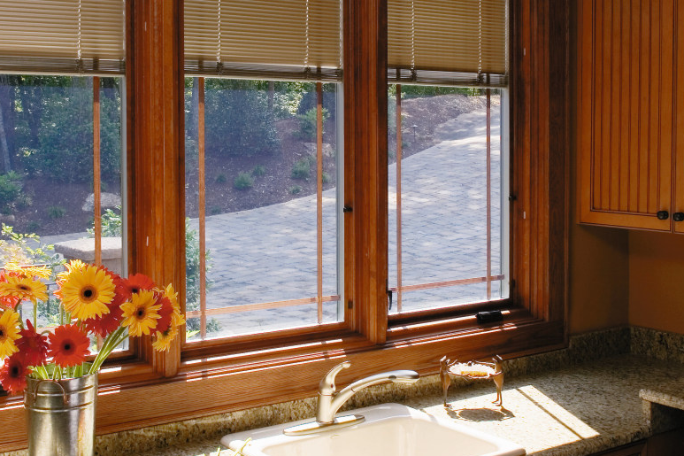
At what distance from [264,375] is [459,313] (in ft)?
2.78

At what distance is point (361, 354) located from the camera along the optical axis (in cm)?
254

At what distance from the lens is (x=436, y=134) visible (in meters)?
2.79

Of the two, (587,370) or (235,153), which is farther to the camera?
(587,370)

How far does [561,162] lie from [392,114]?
0.70 m

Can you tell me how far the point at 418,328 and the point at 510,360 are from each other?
0.39 meters

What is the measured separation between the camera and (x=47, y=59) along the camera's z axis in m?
2.02

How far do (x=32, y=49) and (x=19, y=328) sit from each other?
72cm

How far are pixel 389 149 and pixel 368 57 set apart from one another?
317 millimetres

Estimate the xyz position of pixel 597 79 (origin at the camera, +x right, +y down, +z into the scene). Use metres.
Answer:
(0.88, -0.51, 2.91)

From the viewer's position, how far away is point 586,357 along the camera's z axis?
10.3 ft

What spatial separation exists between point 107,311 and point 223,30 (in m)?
0.93

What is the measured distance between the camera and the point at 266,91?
7.85 ft

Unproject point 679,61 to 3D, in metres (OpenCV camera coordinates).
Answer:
(1.06, -0.53, 2.67)

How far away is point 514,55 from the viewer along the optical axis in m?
2.98

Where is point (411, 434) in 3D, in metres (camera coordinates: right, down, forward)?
(0.20, 0.59, 2.44)

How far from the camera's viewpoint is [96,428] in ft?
6.73

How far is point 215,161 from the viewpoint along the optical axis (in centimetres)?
232

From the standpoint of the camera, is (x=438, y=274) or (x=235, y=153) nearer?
(x=235, y=153)

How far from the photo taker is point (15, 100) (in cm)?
199

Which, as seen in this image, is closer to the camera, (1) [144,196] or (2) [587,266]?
(1) [144,196]
